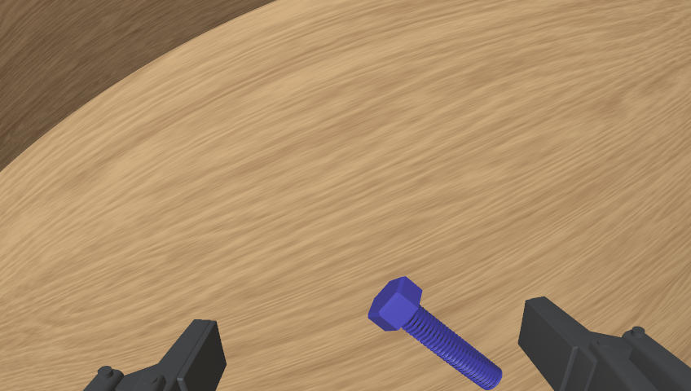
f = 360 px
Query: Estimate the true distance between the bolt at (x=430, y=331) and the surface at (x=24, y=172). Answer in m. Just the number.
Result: 0.213
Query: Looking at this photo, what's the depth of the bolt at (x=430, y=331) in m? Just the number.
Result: 0.125
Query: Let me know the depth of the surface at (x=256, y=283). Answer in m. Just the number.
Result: 0.138
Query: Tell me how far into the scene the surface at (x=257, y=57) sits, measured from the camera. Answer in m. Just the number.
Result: 0.137
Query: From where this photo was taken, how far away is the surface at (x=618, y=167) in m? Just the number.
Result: 0.141
